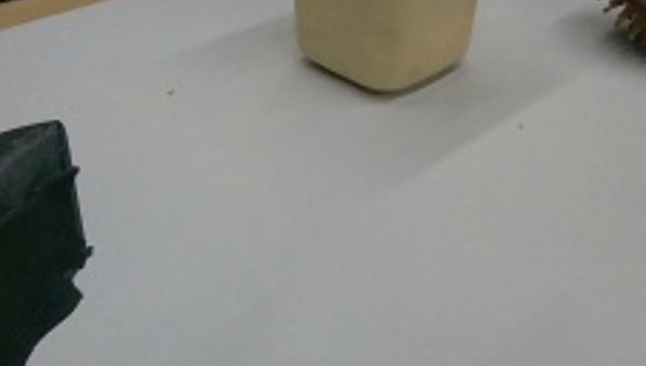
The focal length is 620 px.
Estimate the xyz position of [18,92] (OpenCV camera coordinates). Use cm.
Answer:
(-16.4, -4.9, 33.9)

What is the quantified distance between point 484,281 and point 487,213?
0.040m

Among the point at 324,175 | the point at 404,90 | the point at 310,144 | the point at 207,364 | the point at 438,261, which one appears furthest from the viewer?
the point at 404,90

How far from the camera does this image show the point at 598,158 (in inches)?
11.48

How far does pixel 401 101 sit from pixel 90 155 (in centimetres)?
16.0

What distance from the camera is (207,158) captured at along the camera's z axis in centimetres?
29.0

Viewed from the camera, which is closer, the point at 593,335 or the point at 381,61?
the point at 593,335

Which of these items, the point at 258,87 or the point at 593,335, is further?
the point at 258,87

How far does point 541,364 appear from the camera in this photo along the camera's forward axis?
20.0 cm

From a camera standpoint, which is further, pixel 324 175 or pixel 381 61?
pixel 381 61

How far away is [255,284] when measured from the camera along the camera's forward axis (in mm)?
228

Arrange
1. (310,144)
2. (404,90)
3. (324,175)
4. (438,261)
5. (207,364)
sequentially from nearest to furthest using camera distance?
(207,364)
(438,261)
(324,175)
(310,144)
(404,90)

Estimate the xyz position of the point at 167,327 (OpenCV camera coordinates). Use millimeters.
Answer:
(-52, 49, 212)

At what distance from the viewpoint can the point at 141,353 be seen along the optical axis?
20.3 centimetres

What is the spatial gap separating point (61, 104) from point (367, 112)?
160 mm

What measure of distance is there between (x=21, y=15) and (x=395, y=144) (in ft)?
1.000

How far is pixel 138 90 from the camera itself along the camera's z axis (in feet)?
1.123

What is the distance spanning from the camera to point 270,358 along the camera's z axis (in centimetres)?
20.2

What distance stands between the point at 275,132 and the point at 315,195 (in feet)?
0.176

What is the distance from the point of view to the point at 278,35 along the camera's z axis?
0.401 metres

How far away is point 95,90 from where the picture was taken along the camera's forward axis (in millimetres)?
342

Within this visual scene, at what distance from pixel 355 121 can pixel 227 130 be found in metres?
0.065

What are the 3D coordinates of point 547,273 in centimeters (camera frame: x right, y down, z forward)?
(8.5, 3.4, 23.3)
